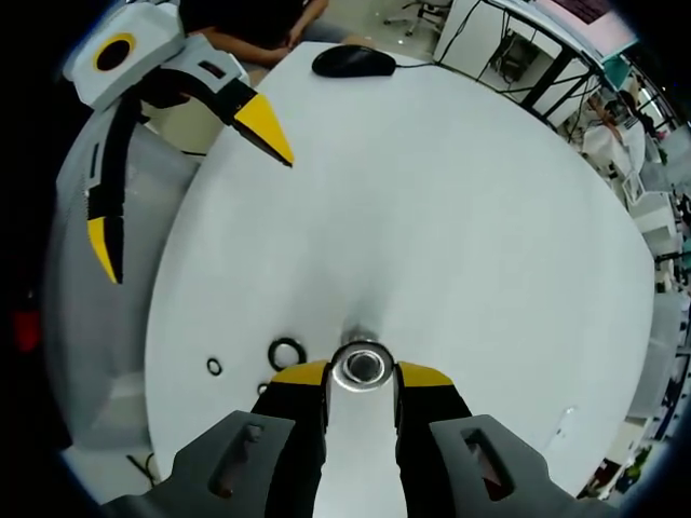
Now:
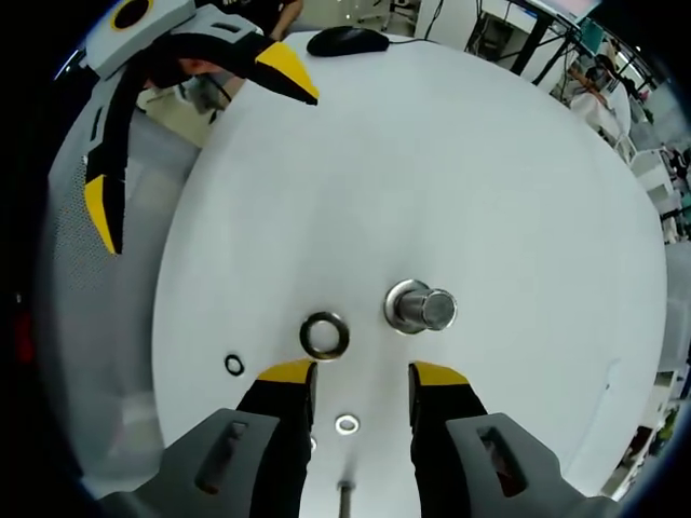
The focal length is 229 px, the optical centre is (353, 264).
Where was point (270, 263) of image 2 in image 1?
[249, 290]
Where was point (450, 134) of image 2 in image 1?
[433, 181]
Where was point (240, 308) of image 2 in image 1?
[222, 322]
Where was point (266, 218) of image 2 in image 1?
[249, 249]
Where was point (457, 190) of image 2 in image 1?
[425, 242]
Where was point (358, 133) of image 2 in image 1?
[342, 174]
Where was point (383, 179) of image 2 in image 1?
[356, 226]
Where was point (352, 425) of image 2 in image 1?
hidden
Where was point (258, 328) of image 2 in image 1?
[236, 341]
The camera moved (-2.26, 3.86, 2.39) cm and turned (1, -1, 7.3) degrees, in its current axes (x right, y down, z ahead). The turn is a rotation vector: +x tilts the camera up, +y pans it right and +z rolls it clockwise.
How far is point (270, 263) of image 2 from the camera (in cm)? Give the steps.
Same point in image 1: (249, 290)
Lens distortion: too large to triangulate
Depth: about 16.6 cm
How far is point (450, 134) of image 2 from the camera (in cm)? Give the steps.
Same point in image 1: (433, 181)
Lens distortion: too large to triangulate
Depth: about 18.3 cm
